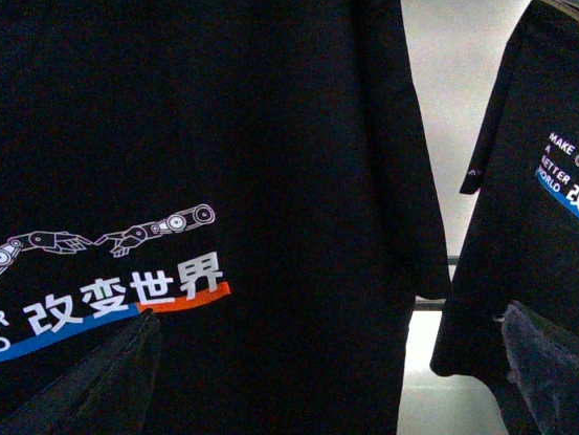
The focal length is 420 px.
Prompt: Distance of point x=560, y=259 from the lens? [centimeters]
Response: 59.1 centimeters

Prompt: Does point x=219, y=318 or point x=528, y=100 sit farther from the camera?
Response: Point x=528, y=100

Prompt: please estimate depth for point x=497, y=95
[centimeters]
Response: 66.7 centimeters

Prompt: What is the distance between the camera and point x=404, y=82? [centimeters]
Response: 26.0 centimeters

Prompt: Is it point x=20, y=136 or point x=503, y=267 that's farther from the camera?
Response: Point x=503, y=267

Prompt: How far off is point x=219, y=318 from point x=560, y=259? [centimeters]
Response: 51.4 centimeters

